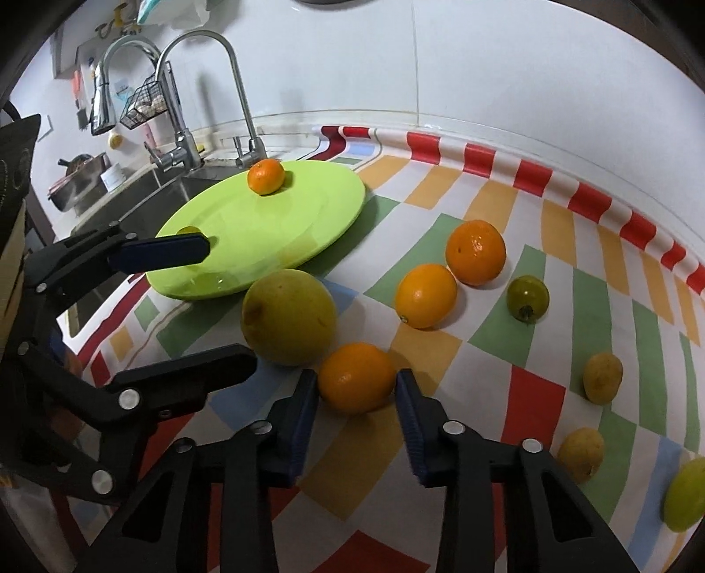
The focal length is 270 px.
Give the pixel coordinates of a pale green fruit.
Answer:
(688, 494)

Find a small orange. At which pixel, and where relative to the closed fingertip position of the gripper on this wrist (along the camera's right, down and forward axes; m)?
(356, 377), offset (-0.001, -0.007, -0.023)

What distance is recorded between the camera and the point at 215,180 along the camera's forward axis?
0.410 meters

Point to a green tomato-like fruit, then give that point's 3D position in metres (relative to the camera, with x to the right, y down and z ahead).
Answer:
(528, 299), at (0.098, -0.002, 0.132)

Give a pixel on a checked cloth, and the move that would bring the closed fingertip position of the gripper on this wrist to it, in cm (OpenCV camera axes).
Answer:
(551, 273), offset (14.8, -5.9, 3.9)

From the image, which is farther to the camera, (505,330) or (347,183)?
(347,183)

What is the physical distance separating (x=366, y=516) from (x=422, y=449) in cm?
5.5

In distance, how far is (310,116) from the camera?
0.359 m

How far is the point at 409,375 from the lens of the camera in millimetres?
110

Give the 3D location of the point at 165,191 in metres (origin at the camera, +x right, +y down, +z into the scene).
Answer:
(-0.416, -0.244, 0.449)

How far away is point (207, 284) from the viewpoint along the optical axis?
6.82 inches

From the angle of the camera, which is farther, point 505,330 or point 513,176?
point 513,176

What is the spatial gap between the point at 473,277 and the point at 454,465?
0.385 ft

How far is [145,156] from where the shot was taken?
2.305 ft

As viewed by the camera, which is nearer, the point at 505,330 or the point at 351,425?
the point at 351,425

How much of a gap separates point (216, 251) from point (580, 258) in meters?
0.324

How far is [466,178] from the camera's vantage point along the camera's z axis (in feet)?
0.883

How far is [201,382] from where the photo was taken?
0.249 feet

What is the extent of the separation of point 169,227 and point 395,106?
31.3 cm

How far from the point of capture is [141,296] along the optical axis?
196mm

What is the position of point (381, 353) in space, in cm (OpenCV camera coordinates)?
(1.1, 2.2, 11.7)
